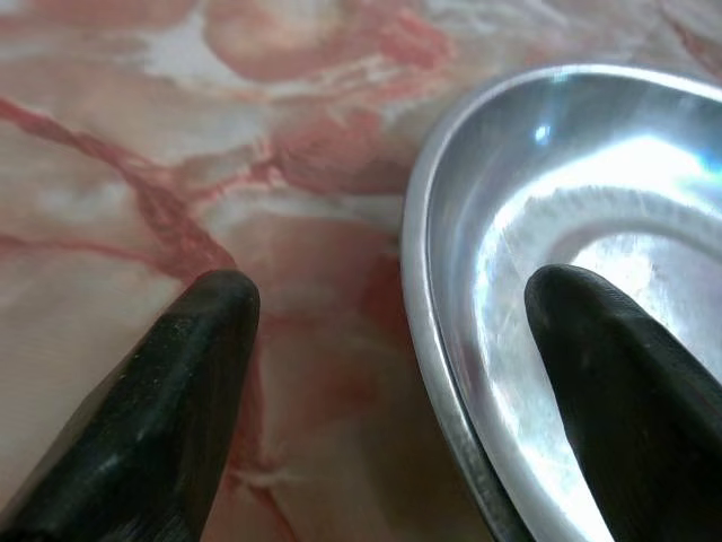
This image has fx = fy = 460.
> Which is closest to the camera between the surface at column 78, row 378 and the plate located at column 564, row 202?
the surface at column 78, row 378
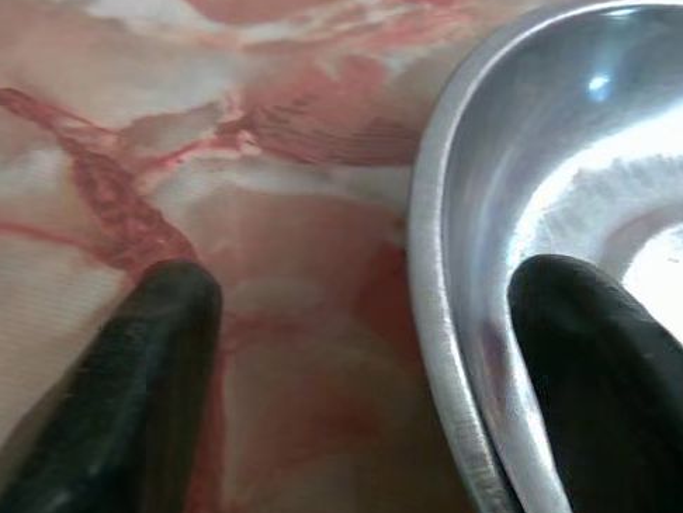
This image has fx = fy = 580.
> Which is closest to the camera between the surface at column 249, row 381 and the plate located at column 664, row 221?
the surface at column 249, row 381
